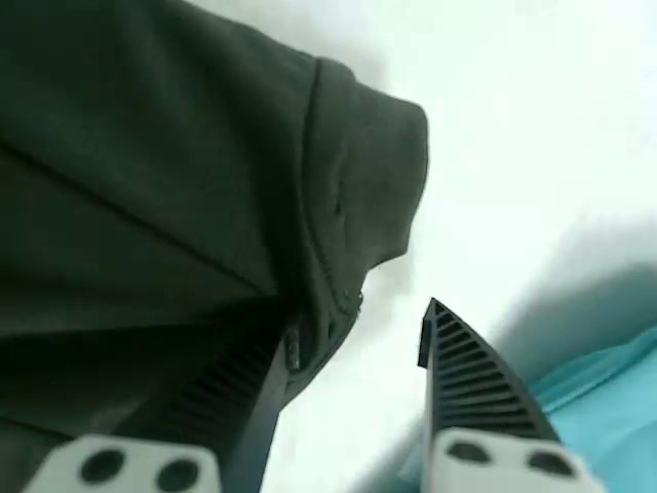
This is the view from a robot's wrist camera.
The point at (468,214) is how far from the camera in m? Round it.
0.13 metres
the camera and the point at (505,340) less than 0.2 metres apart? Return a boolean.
True
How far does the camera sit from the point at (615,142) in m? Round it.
0.13 metres
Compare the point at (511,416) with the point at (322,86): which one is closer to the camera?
The point at (511,416)
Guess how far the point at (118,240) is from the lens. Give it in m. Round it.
0.12 metres
